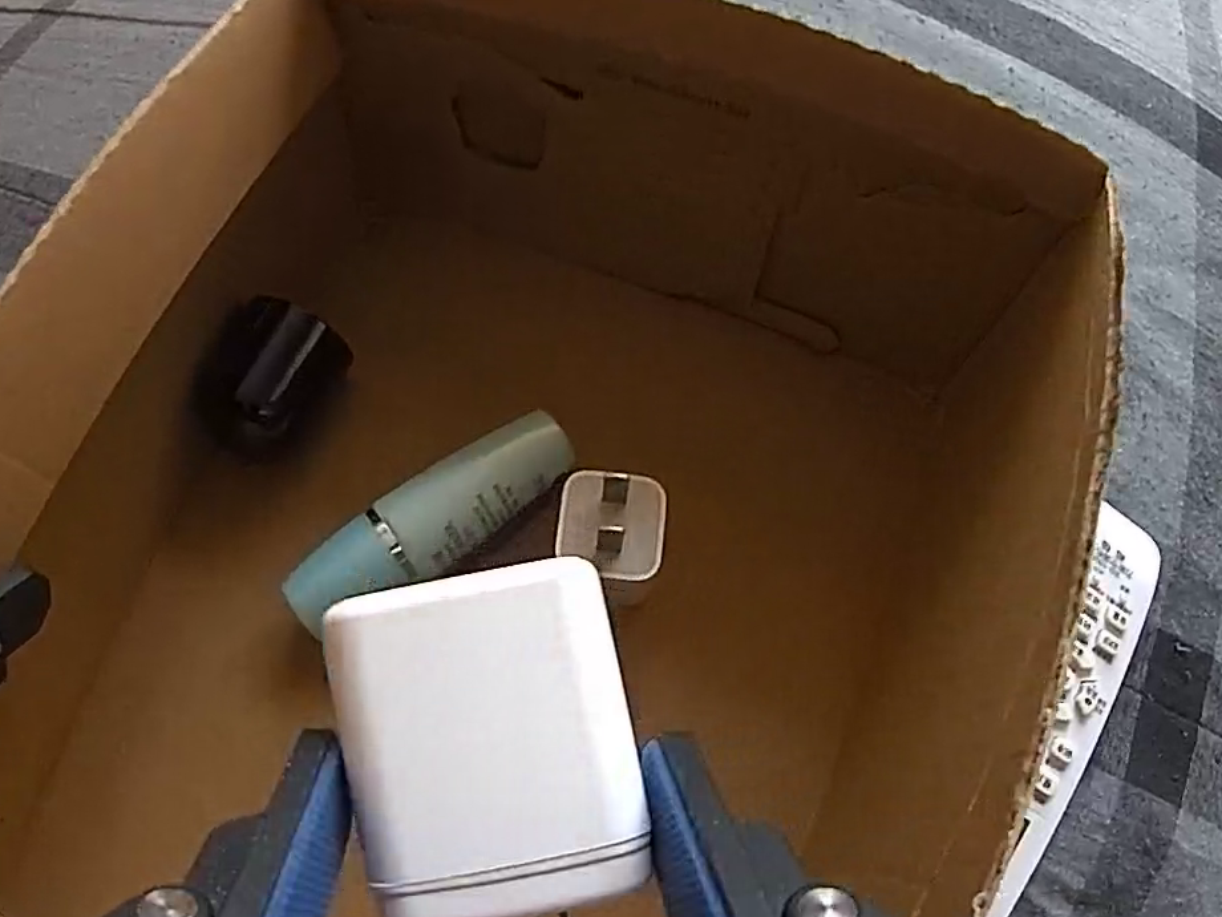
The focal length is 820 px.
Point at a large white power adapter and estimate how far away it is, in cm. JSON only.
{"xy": [489, 738], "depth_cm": 10.6}
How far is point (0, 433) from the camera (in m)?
0.156
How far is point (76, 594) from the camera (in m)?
0.210
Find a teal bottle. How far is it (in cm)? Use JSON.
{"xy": [436, 512], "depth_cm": 21.3}
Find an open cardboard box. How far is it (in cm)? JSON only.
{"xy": [11, 366], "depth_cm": 15.3}
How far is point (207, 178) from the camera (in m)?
0.181
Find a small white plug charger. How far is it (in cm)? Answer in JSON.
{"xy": [615, 532], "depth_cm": 20.3}
